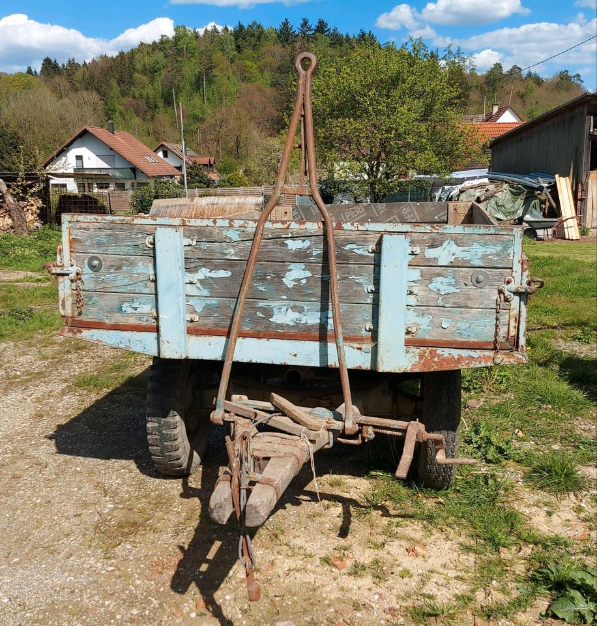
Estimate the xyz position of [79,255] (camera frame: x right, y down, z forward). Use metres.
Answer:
(-1.08, -0.28, 2.76)

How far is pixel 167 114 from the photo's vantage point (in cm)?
7194

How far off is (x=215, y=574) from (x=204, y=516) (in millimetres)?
497

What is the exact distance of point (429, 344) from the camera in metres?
2.58

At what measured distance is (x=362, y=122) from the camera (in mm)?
19781

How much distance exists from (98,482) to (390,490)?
5.99 feet

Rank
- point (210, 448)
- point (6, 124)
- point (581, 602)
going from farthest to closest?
1. point (6, 124)
2. point (210, 448)
3. point (581, 602)

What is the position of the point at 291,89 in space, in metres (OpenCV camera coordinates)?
(-0.33, -10.74, 26.92)

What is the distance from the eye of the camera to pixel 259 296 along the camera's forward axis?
2666mm

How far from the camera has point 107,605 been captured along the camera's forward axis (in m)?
2.48

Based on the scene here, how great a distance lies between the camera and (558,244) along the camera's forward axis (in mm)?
15961

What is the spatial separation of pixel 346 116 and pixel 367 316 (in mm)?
19112

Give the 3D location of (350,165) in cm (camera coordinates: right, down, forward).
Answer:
(188, -527, 2008)

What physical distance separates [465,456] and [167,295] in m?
2.33

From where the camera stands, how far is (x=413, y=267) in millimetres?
2525

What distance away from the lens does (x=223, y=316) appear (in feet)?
8.90

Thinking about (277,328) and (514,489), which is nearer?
(277,328)

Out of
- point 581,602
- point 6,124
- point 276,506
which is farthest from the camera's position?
point 6,124

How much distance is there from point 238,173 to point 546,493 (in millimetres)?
43049

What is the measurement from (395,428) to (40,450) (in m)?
2.64

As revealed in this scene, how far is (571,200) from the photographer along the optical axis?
1781cm

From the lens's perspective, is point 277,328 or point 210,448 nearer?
point 277,328
